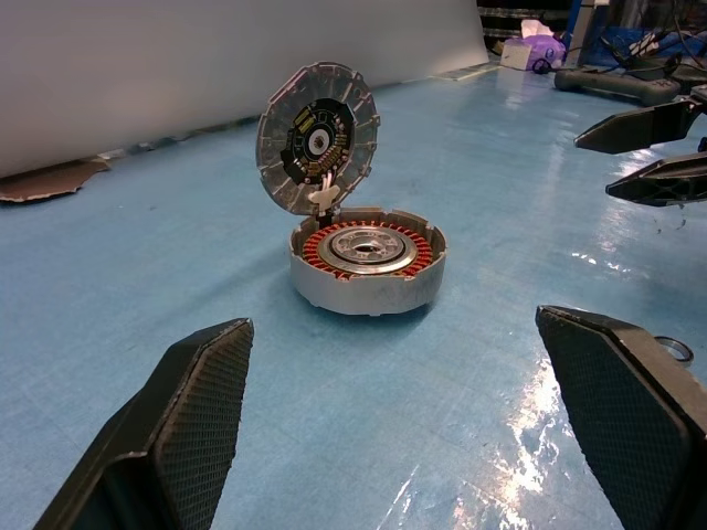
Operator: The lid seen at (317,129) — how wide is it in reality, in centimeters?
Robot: about 8.9 cm
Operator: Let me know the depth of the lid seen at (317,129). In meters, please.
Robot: about 0.256 m
